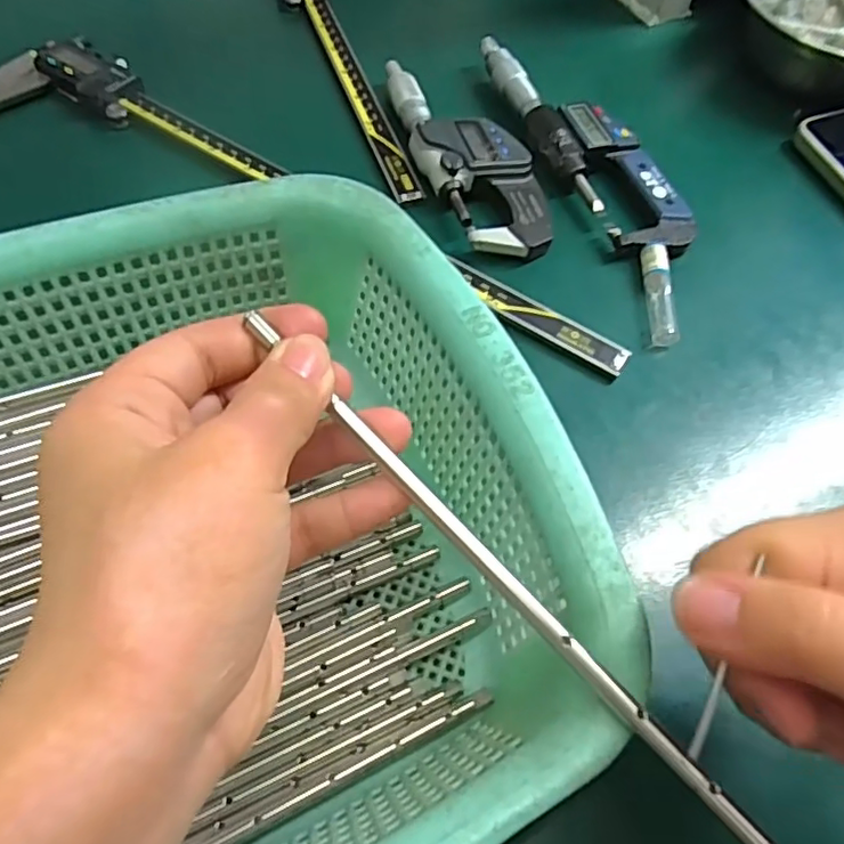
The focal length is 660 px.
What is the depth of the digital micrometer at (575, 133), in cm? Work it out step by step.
Opposite edges: (492, 37), (672, 256)
True size ≈ 16.2 cm
Size in pixels = √((672 - 492)² + (256 - 37)²) = 283 px
Distance = focal length · true size / size in pixels = 660 · 16.2 / 283 = 37.8 cm
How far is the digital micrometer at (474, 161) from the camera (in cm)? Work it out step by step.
Opposite edges: (391, 59), (531, 258)
True size ≈ 13.5 cm
Size in pixels = √((531 - 391)² + (258 - 59)²) = 243 px
Distance = focal length · true size / size in pixels = 660 · 13.5 / 243 = 36.7 cm
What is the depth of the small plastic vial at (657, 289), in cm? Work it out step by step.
Opposite edges: (652, 243), (665, 348)
True size ≈ 5.3 cm
Size in pixels = √((665 - 652)² + (348 - 243)²) = 106 px
Distance = focal length · true size / size in pixels = 660 · 5.3 / 106 = 33.0 cm
